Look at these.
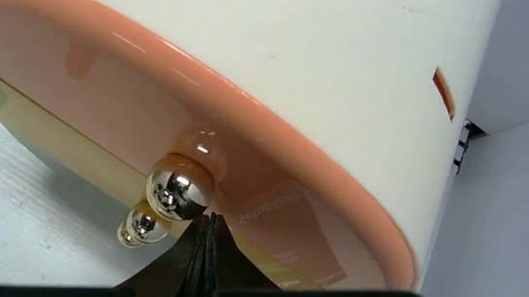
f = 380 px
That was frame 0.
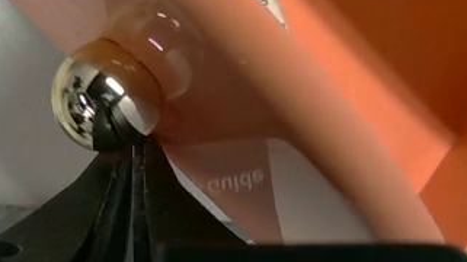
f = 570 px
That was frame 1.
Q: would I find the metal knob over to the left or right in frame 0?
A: left
